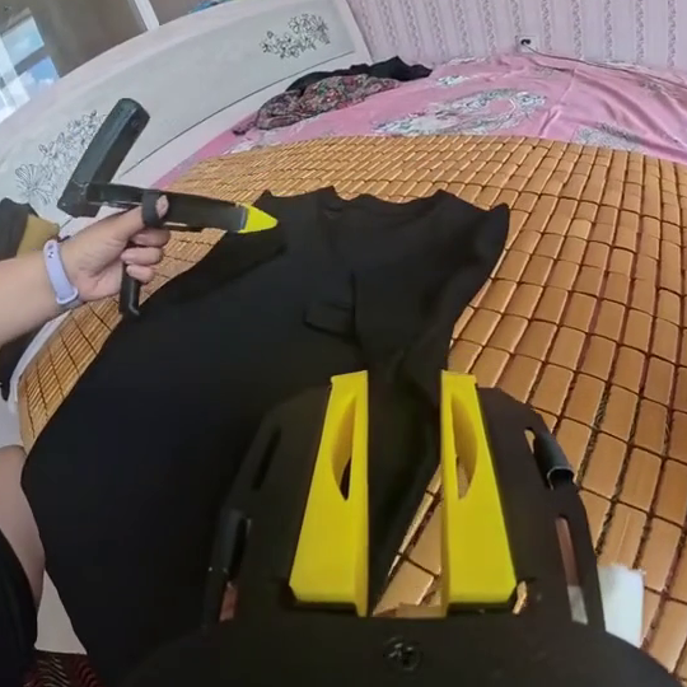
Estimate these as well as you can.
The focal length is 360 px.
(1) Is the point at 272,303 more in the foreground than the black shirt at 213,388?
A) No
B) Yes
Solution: A)
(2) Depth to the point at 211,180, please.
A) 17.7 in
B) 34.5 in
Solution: B)
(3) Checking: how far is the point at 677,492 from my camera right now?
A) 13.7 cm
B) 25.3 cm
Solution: A)
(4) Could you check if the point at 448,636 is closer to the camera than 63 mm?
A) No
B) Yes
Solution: B)
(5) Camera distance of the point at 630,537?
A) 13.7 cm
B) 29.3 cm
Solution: A)
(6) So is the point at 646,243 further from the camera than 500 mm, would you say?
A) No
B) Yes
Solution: A)
